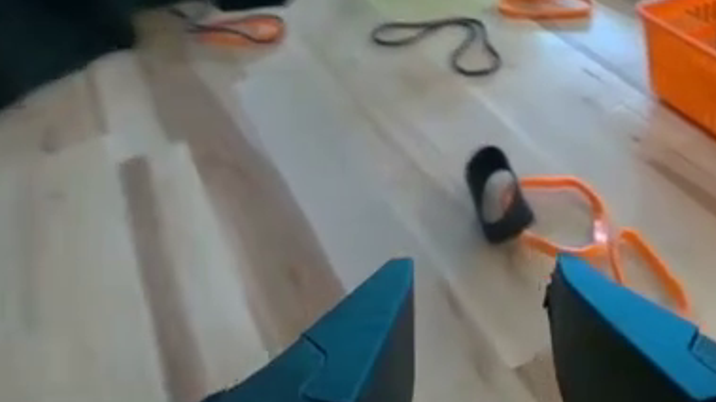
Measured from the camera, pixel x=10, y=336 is 31.6 centimetres away.
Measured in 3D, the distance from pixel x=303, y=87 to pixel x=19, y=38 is 25.3 centimetres.
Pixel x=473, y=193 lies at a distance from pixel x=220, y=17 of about 32.6 centimetres.
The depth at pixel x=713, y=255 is 27.0 centimetres.
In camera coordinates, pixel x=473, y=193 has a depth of 31.0 centimetres.
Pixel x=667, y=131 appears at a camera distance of 33.6 centimetres.
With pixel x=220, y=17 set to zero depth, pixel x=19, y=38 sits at -34.4 centimetres.
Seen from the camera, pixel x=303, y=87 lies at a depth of 43.6 centimetres.
